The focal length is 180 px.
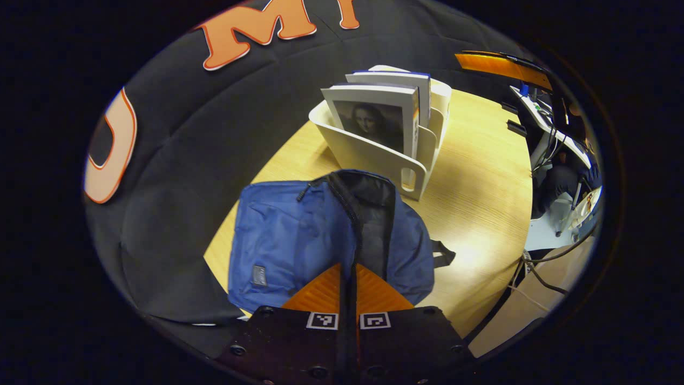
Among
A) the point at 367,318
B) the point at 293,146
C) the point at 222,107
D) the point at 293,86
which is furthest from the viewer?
the point at 293,146

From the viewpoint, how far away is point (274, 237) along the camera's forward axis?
30.4 cm

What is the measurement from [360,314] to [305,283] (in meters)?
0.224

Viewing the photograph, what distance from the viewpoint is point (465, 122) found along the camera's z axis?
0.420 metres

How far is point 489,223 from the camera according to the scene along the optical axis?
272mm

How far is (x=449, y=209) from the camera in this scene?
1.053 ft

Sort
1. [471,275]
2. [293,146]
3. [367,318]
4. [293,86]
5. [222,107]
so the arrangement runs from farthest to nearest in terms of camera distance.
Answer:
[293,146] → [293,86] → [222,107] → [471,275] → [367,318]

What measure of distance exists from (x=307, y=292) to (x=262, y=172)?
1.735 feet

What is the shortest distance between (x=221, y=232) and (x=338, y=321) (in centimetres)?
57.8

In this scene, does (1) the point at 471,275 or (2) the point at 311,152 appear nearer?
(1) the point at 471,275

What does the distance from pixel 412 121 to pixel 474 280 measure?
0.360 m

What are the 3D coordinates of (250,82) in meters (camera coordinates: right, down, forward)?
(-0.236, -0.327, 0.314)

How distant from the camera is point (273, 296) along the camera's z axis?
239 millimetres

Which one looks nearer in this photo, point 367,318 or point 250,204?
point 367,318

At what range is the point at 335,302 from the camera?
82 millimetres

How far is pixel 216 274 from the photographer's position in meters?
0.402

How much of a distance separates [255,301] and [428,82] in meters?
0.533

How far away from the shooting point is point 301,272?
0.262 m

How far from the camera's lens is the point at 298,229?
30.8 cm

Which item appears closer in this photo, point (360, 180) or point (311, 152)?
point (360, 180)

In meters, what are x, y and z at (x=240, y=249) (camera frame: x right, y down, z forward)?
(-0.209, 0.131, 0.293)

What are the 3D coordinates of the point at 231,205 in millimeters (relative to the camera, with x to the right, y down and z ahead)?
(-366, 48, 487)

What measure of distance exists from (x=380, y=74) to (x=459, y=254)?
0.420 m
